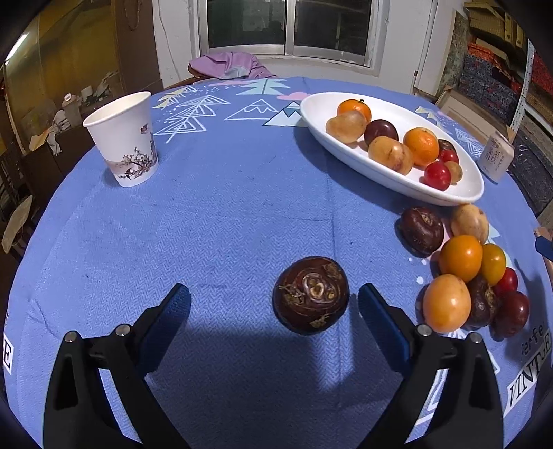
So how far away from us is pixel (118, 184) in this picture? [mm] About 183 mm
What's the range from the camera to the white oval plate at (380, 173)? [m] About 0.146 m
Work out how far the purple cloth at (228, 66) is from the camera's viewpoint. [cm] About 77.6 cm
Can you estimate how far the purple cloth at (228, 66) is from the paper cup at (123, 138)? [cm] About 93.7 cm
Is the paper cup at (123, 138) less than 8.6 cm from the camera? No
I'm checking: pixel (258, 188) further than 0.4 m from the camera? No
